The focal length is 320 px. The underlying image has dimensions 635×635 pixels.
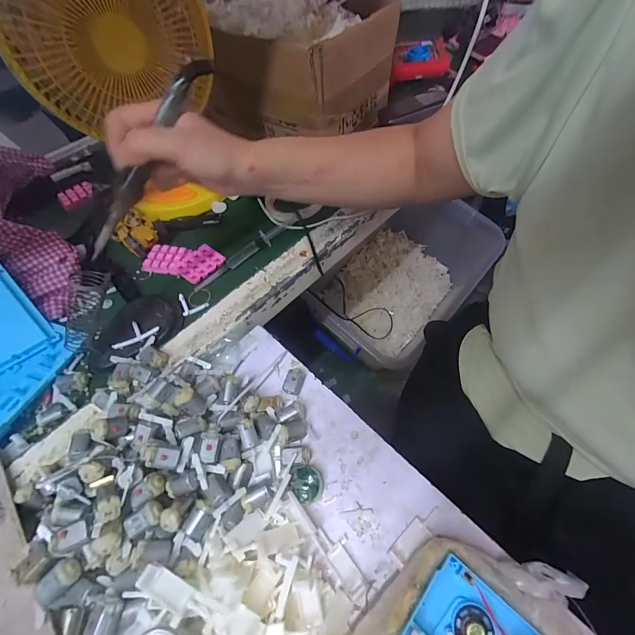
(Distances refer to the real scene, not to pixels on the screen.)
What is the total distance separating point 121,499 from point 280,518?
133mm

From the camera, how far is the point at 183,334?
41.4 centimetres

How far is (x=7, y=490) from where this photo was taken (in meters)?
0.332

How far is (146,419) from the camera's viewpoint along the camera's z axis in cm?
33.1

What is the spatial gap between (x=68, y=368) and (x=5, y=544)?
0.580 ft

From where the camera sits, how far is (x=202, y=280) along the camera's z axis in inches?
18.43

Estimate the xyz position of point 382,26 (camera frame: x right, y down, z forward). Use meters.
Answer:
(0.106, -0.467, 0.502)

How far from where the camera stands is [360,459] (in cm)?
33.5

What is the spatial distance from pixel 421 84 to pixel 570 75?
646 mm

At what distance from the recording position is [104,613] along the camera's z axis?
0.845 ft

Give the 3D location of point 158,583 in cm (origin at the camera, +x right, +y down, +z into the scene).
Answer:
(-12.2, 20.5, 26.6)

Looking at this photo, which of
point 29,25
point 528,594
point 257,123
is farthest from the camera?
point 257,123

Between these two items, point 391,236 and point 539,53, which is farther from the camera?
point 391,236

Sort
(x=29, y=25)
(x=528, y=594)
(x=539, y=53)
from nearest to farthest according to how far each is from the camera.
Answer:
1. (x=539, y=53)
2. (x=528, y=594)
3. (x=29, y=25)

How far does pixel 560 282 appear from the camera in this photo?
213mm

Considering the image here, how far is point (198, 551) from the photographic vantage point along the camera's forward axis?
11.20 inches

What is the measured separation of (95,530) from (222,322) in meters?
0.224

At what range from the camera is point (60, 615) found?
275mm

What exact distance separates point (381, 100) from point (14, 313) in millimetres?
690

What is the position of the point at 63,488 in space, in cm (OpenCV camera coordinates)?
(-20.8, 14.1, 28.8)

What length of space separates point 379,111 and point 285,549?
0.722 metres

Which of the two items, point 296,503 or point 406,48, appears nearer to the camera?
point 296,503
